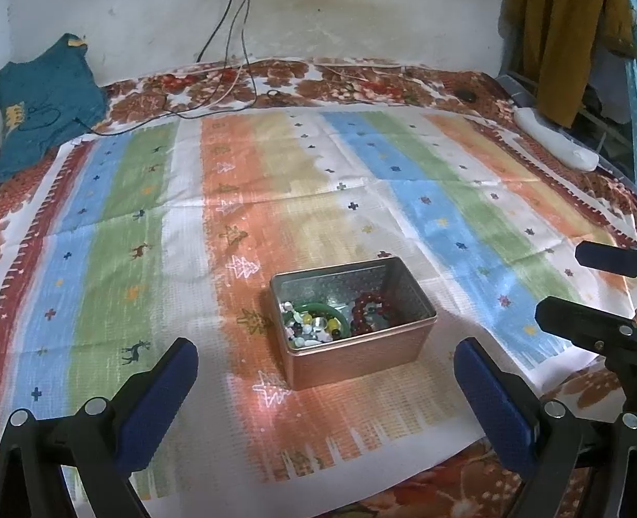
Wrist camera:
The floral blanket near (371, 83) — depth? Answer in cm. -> 98.0 cm
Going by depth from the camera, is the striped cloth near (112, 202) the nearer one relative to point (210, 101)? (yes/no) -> yes
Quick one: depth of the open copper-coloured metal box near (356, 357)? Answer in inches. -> 10.6 in
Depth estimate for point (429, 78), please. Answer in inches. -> 42.3 in
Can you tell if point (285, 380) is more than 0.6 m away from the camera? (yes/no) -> no
